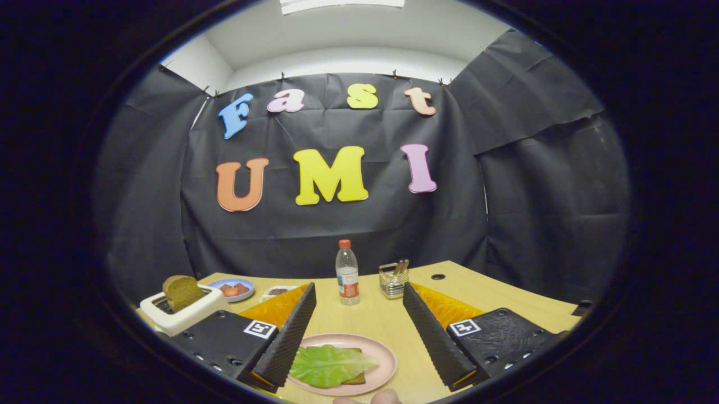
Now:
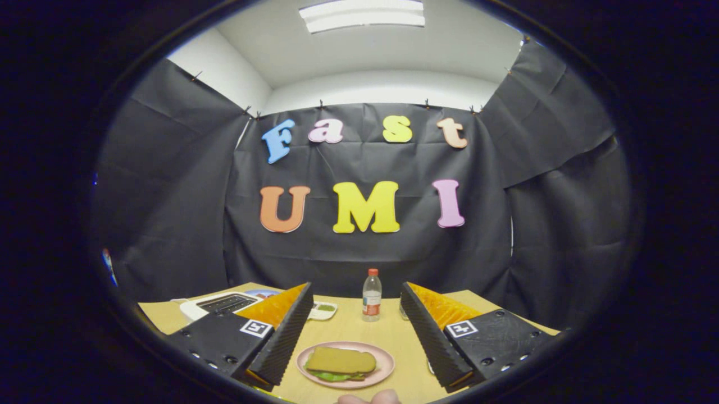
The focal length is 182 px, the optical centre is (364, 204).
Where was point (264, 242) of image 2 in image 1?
[224, 224]
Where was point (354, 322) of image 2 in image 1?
[332, 307]
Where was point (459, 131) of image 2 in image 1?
[427, 100]
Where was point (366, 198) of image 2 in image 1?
[330, 165]
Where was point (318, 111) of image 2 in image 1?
[279, 84]
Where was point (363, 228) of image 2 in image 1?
[328, 197]
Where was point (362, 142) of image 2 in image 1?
[324, 109]
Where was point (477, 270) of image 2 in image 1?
[454, 239]
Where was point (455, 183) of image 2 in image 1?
[424, 147]
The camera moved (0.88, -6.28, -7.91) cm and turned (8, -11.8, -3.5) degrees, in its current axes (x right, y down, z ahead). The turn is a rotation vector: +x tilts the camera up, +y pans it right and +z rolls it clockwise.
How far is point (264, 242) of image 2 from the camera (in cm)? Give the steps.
Match in image 1: (224, 224)
Lens distortion: too large to triangulate
Depth ≈ 91.2 cm
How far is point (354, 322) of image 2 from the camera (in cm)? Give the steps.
Match in image 1: (332, 307)
Lens distortion: too large to triangulate
Depth ≈ 49.1 cm
